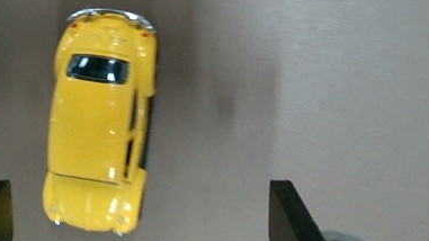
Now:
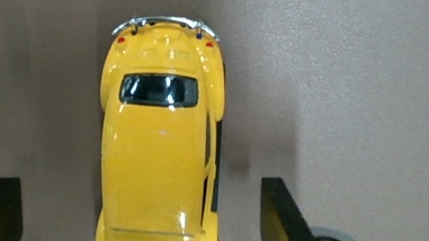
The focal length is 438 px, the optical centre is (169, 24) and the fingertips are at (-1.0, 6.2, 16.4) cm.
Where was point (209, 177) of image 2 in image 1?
[136, 139]
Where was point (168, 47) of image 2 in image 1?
[111, 35]
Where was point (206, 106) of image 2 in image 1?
[136, 85]
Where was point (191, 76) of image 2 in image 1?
[126, 59]
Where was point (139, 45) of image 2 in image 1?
[88, 31]
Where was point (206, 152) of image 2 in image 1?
[131, 121]
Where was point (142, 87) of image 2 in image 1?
[86, 65]
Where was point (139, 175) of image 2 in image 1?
[78, 135]
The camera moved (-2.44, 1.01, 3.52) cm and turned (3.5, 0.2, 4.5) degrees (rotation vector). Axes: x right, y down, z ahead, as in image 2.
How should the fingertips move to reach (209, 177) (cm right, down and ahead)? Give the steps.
Match in image 1: (136, 139)
Lens distortion: small
With the camera's turn undone = (136, 139) rotated by (-3.5, -0.2, -4.5) degrees = (144, 170)
Shift in x = 144 - 209 = -65 px
Pixels from centre = 144 - 169 = -25 px
Depth = (focal length * move right - pixels from centre * move ahead) / shift = (438 * (-2.44) - (-25) * 3.52) / (-65) = (-1068.72 - (-88)) / (-65) = -980.72 / (-65) = 15.1 cm
Right of the camera = (x - centre x) * depth / focal length = (209 - 169) * 15.1 / 438 = 1.4 cm
Down from the camera = (y - centre y) * depth / focal length = (177 - 24) * 15.1 / 438 = 5.3 cm
Offset = (right, down, depth) - fingertips = (1.4, 5.3, 15.1) - (-1.0, 6.2, 16.4) = (2.4, -0.9, -1.3) cm
Between the fingers? maybe
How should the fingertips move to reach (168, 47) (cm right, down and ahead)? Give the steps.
Match in image 1: (111, 35)
Lens distortion: small
With the camera's turn undone = (111, 35) rotated by (-3.5, -0.2, -4.5) degrees = (111, 66)
Shift in x = 111 - 168 = -57 px
Pixels from centre = 111 - 169 = -58 px
Depth = (focal length * move right - pixels from centre * move ahead) / shift = (438 * (-2.44) - (-58) * 3.52) / (-57) = (-1068.72 - (-204.16)) / (-57) = -864.56 / (-57) = 15.2 cm
Right of the camera = (x - centre x) * depth / focal length = (168 - 169) * 15.2 / 438 = 0.0 cm
Down from the camera = (y - centre y) * depth / focal length = (47 - 24) * 15.2 / 438 = 0.8 cm
Offset = (right, down, depth) - fingertips = (0.0, 0.8, 15.2) - (-1.0, 6.2, 16.4) = (1.0, -5.4, -1.2) cm
Between the fingers? no
